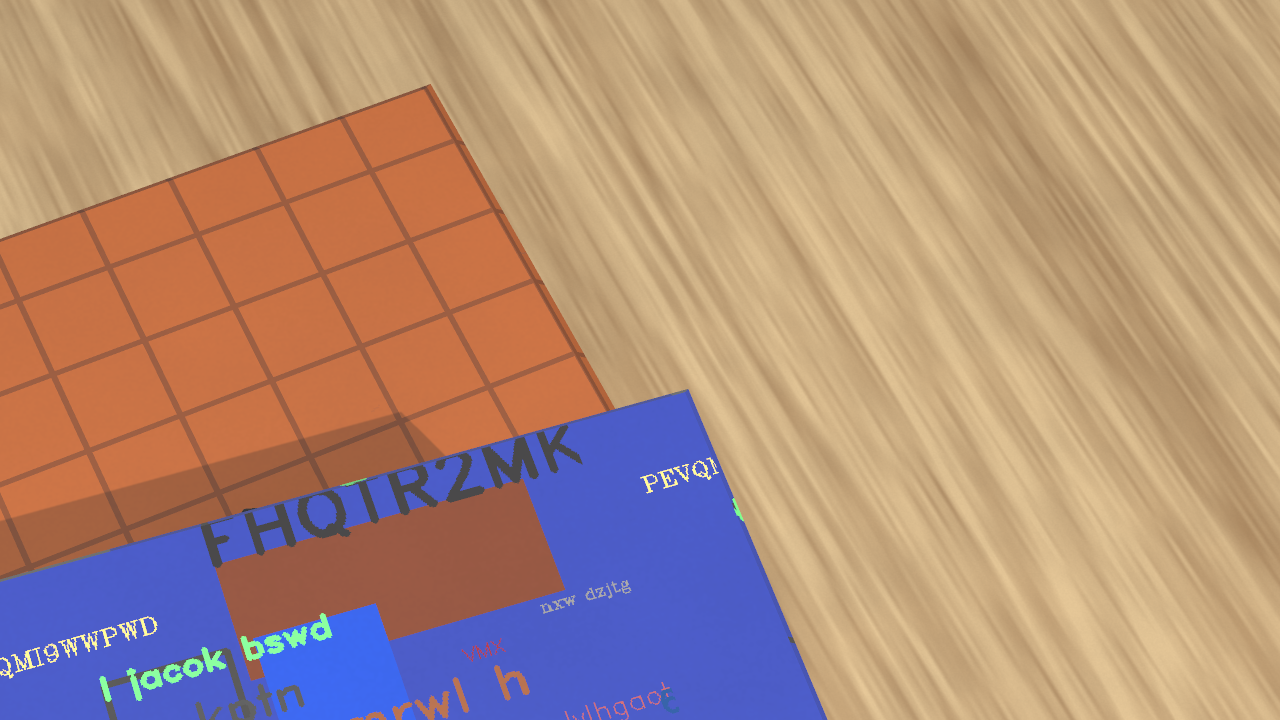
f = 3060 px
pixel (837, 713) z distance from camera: 118.7 cm
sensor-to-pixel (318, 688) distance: 37.2 cm
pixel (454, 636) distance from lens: 37.7 cm
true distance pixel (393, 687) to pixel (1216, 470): 92.1 cm
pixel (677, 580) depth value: 38.3 cm
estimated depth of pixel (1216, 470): 125.4 cm
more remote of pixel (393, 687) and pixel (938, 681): pixel (938, 681)
